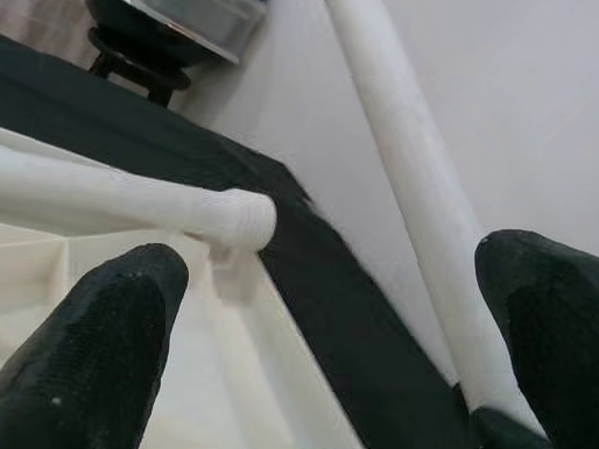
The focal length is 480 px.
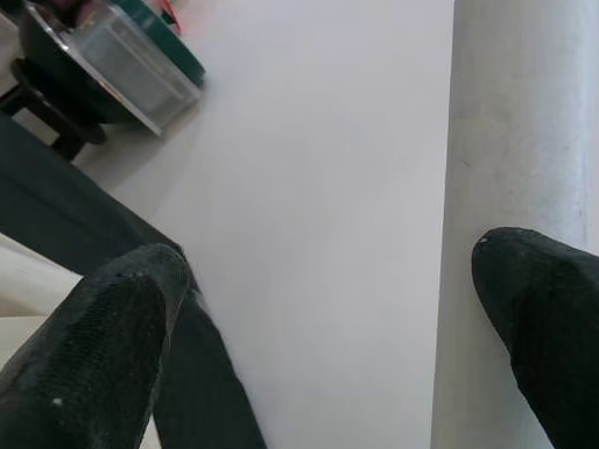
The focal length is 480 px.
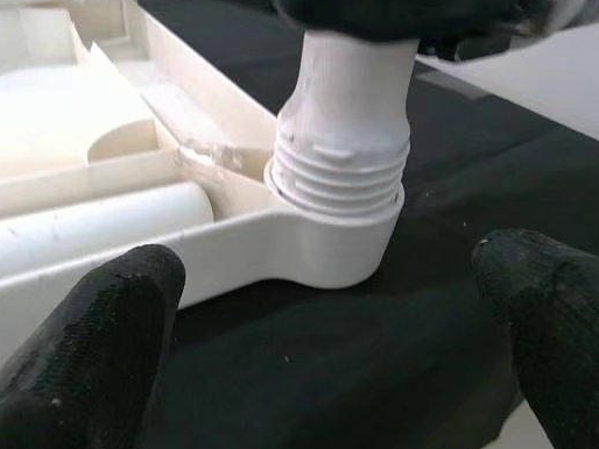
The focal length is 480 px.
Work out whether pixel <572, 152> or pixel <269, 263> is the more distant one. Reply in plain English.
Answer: Pixel <572, 152>.
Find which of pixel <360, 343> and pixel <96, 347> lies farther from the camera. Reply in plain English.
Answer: The farther one is pixel <360, 343>.
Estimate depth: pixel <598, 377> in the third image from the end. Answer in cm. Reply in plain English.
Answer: The depth is 6.8 cm.
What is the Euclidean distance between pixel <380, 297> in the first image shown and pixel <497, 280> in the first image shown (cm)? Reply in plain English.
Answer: roughly 53.0 cm
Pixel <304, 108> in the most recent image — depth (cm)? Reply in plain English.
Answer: The depth is 16.1 cm.
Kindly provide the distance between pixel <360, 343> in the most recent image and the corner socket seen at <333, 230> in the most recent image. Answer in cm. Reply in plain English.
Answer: Looks like 4.2 cm.
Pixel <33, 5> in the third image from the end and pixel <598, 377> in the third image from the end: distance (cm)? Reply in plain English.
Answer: I'd say 136.9 cm.
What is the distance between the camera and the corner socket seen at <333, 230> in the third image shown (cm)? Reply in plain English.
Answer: The corner socket seen at <333, 230> in the third image shown sits about 17.4 cm away.
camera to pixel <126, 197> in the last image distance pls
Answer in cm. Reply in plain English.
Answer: I'd say 16.2 cm.
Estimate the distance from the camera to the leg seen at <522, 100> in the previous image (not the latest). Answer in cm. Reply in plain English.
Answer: Roughly 10.2 cm from the viewpoint.
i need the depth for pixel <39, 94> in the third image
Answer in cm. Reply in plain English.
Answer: It's about 27.3 cm away.
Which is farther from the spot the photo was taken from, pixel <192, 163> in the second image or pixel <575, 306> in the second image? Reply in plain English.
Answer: Pixel <192, 163> in the second image is deeper.
